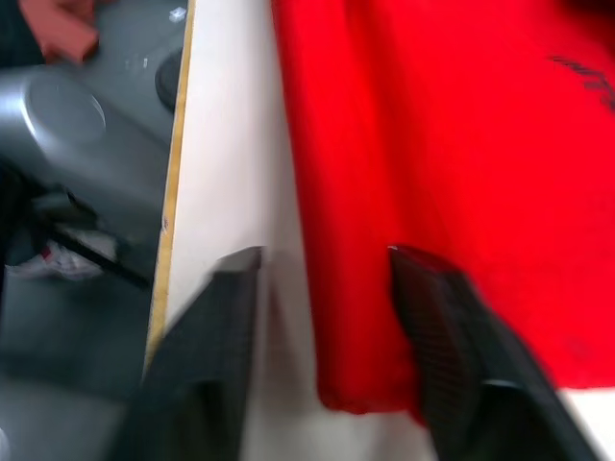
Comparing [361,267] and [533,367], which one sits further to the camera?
[361,267]

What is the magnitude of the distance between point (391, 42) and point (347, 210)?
0.07 metres

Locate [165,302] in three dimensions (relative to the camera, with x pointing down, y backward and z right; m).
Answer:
(0.020, -0.105, -0.039)

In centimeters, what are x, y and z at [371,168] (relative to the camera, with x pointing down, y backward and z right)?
(-1.8, -11.0, 1.9)

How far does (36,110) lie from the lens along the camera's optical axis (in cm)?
26.4

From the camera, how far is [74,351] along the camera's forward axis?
0.80 metres

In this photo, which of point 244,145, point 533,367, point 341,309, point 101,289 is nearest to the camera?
point 533,367

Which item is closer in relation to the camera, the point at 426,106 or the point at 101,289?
the point at 426,106

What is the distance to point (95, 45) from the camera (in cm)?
93.3

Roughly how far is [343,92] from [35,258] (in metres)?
0.90

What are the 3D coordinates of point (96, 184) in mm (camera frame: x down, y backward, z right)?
(-37, -312, -174)

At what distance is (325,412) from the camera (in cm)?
8.6

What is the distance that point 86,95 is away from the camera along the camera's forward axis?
0.30 metres

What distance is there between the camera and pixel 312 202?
0.11 m

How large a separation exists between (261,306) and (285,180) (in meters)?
0.04

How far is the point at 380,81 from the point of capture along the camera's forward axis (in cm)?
12.8

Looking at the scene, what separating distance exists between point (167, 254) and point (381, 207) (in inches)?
2.48

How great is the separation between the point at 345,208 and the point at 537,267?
0.05m

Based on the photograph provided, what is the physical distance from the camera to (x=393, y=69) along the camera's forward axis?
13.0cm

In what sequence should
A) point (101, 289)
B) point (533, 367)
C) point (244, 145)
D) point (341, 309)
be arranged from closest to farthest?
1. point (533, 367)
2. point (341, 309)
3. point (244, 145)
4. point (101, 289)

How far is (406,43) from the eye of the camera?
13.6 cm

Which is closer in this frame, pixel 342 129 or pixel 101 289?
pixel 342 129

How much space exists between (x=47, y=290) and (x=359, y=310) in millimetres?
985
